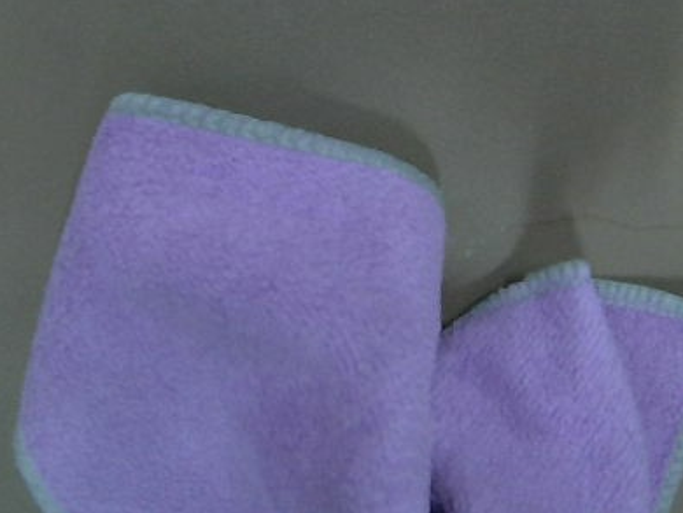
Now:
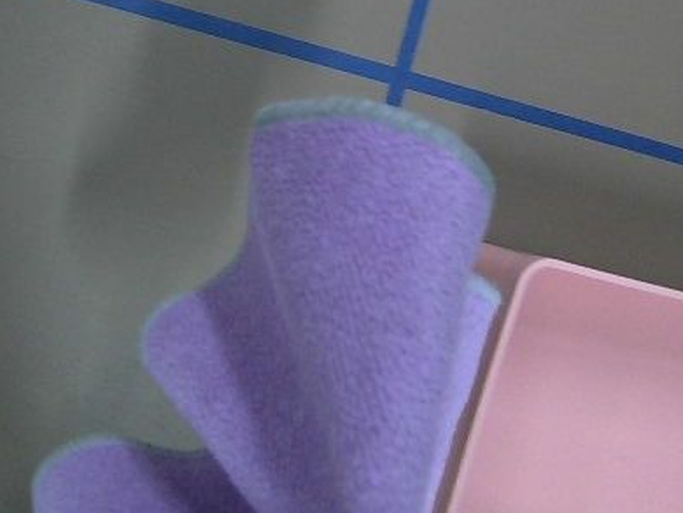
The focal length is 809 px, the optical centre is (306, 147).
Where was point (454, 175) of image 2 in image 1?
moved
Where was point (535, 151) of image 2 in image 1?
out of view
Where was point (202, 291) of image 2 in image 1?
moved
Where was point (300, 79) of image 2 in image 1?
out of view
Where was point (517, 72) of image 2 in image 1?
out of view
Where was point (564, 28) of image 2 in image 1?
out of view
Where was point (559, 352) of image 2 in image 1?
out of view
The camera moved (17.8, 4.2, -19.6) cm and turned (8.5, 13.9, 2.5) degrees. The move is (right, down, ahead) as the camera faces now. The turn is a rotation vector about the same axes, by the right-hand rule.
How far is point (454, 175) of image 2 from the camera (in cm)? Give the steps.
Same point in image 1: it moved, so can't triangulate
Estimated depth ≈ 18.0 cm
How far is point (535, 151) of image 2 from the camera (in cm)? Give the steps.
Same point in image 1: out of view, so can't triangulate
Estimated depth ≈ 48.1 cm
